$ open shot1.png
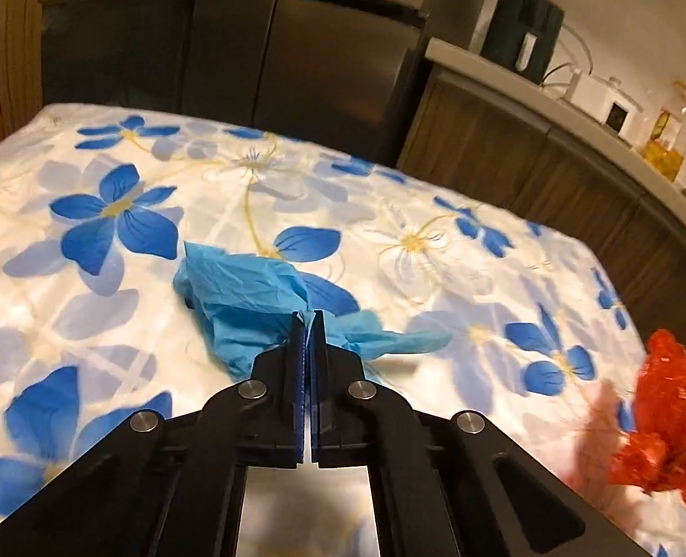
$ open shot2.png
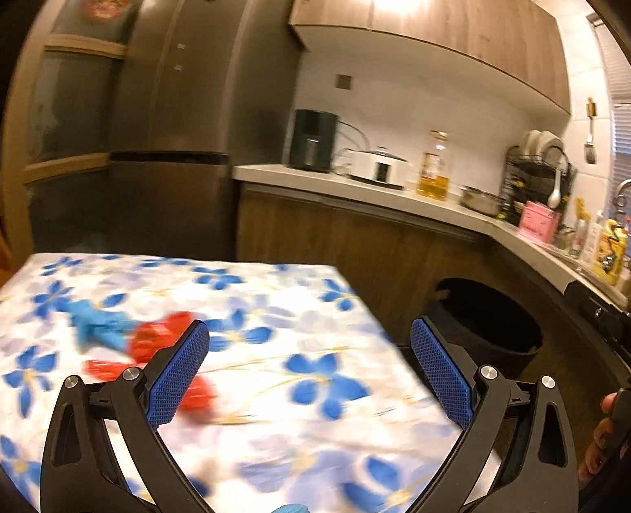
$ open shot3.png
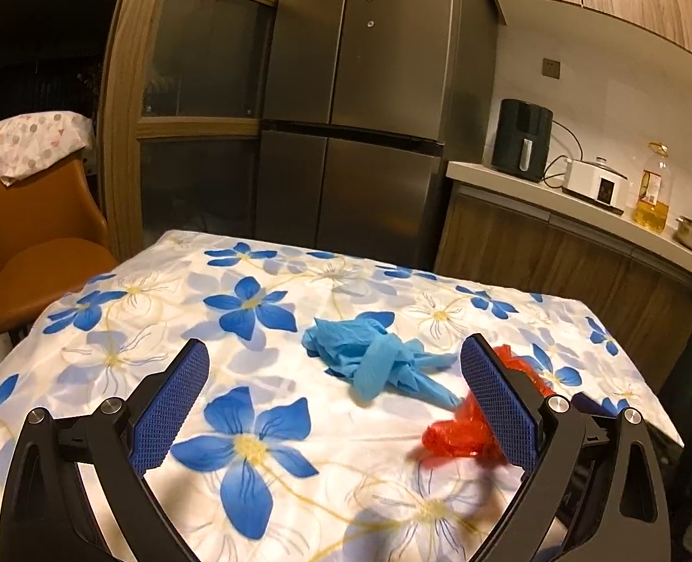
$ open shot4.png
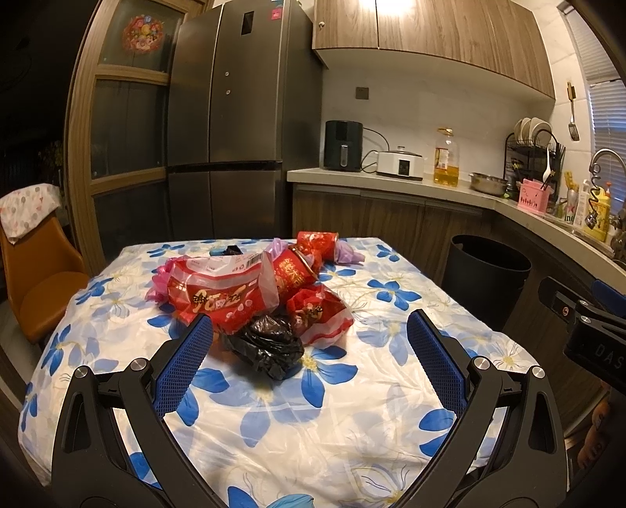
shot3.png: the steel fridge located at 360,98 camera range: 79.5 cm
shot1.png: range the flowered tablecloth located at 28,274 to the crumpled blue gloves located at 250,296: 12.5 cm
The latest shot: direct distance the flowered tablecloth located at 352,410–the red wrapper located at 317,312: 11.8 cm
